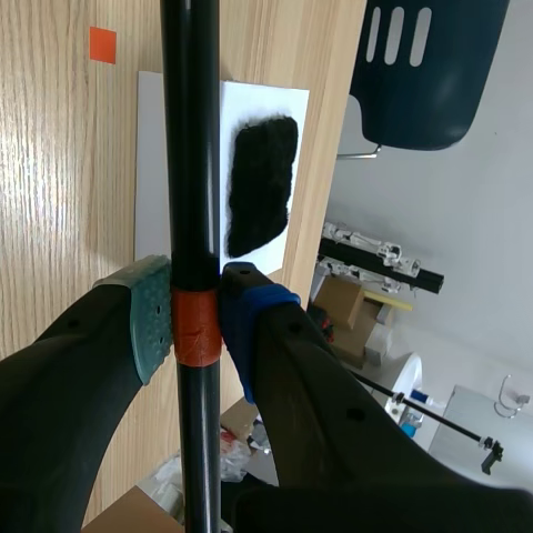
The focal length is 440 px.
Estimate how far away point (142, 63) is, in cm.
29.9
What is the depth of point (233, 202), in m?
0.299
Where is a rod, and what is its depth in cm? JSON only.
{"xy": [190, 252], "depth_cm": 10.6}
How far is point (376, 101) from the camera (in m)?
0.977
